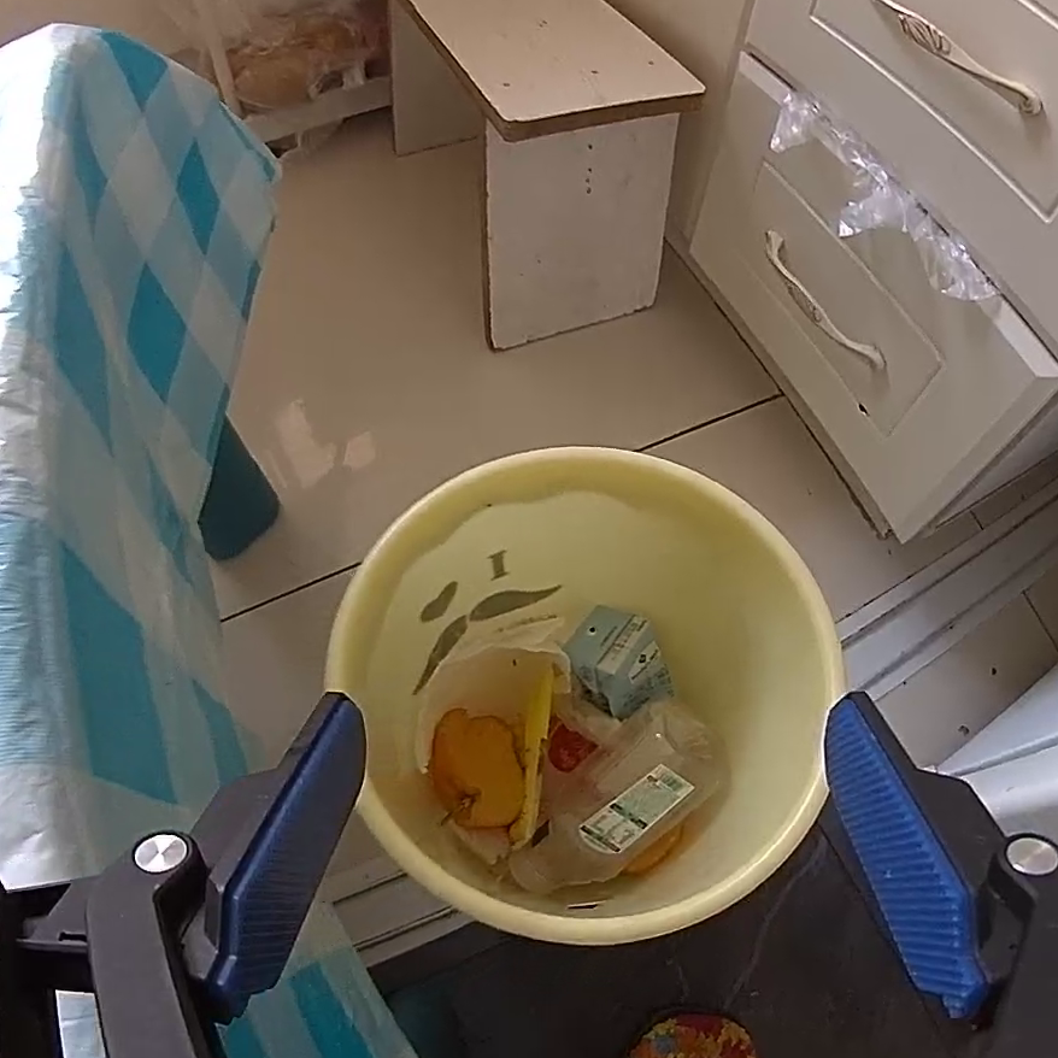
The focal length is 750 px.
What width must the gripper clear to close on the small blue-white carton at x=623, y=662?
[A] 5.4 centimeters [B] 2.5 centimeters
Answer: [A] 5.4 centimeters
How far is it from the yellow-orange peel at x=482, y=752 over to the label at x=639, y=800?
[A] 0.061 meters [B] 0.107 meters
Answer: [B] 0.107 meters
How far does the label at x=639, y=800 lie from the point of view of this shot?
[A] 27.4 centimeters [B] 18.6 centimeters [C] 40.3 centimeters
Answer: [C] 40.3 centimeters
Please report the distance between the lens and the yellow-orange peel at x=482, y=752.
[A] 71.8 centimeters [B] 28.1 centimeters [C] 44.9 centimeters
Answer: [C] 44.9 centimeters
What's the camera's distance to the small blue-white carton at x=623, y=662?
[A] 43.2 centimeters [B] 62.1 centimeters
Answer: [A] 43.2 centimeters
